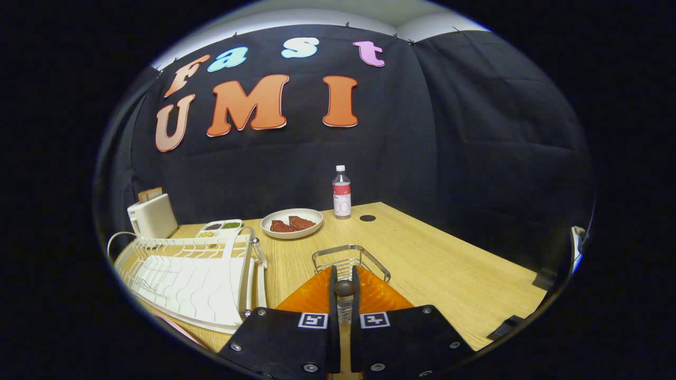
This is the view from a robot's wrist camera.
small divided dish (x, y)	x=219, y=227
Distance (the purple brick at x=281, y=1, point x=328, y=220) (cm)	Can't see any purple brick.
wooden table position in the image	x=449, y=264
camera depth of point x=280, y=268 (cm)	29.7
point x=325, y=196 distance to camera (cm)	70.9
